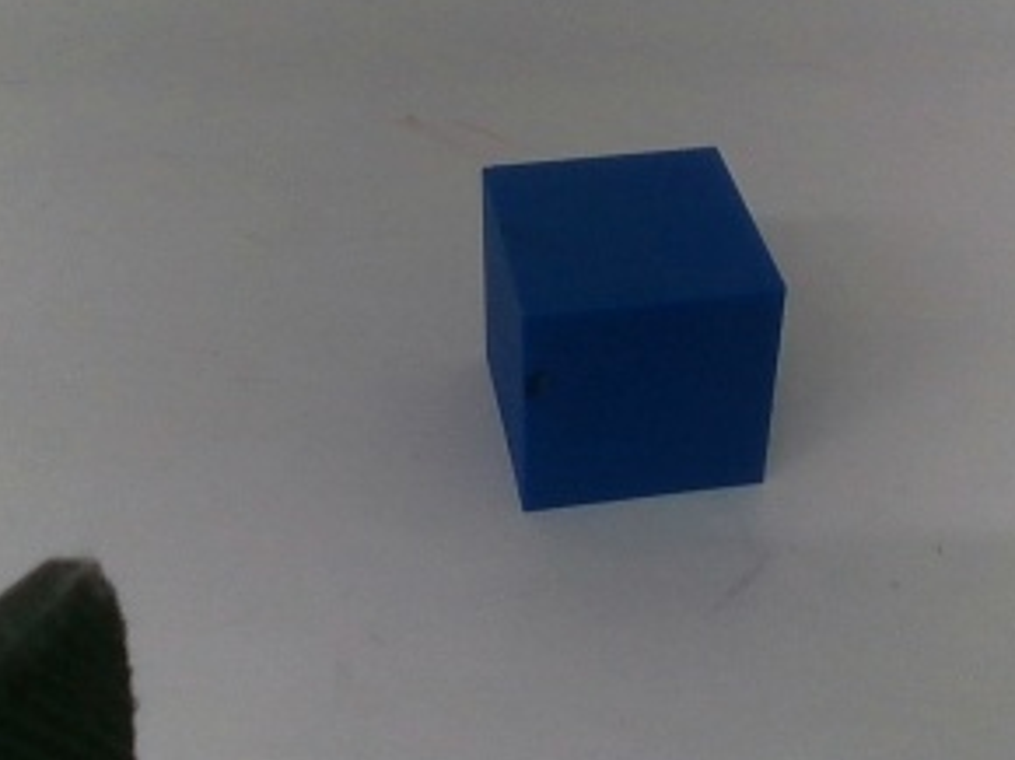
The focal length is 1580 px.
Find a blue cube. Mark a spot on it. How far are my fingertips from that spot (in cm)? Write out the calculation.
Where the fingertips would meet: pixel (606, 680), depth ≈ 11.9 cm
Blue cube: pixel (638, 285), depth ≈ 29.0 cm
Forward = object depth - fingertip depth = 29.0 - 11.9 = 17.1 cm
Right of the fingertips ≈ 1.7 cm
Down from the fingertips ≈ -2.6 cm
Total distance = √(forward² + right² + down²) = √(17.1² + 1.7² + (-2.6)²) = 17.4 cm
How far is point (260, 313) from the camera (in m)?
0.367
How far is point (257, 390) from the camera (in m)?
0.344
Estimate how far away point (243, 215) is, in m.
0.401
